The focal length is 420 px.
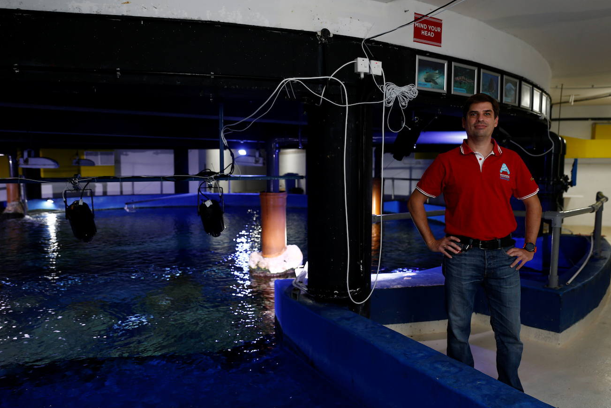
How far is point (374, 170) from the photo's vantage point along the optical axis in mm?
17964

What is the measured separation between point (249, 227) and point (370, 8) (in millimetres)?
8962

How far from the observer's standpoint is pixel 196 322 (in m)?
4.66

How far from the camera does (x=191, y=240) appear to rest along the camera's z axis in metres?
9.94

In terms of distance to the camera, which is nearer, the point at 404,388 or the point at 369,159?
the point at 404,388

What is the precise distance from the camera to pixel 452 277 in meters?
2.55

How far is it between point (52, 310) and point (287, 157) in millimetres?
20545

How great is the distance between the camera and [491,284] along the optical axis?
2.52 meters

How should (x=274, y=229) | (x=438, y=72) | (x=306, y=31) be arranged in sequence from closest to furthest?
(x=306, y=31) < (x=438, y=72) < (x=274, y=229)

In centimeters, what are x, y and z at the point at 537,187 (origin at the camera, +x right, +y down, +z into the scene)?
(142, -10, 257)

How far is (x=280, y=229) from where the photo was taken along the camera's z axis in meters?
7.77

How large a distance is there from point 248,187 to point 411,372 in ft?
76.4

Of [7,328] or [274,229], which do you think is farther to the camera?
[274,229]

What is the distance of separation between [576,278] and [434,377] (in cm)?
273

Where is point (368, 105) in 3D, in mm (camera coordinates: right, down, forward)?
(541, -841, 3568)

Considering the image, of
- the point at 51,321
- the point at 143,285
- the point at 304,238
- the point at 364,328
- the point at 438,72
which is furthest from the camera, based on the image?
the point at 304,238

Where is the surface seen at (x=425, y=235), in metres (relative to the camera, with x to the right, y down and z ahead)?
(0.75, 0.20, 2.61)

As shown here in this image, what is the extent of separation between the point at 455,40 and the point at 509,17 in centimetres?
60

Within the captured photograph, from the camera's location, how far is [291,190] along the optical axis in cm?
2111

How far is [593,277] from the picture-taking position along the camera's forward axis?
13.3 feet

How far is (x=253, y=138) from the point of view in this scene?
10928 mm

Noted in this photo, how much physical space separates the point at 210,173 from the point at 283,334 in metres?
1.73

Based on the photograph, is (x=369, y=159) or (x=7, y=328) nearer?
(x=369, y=159)
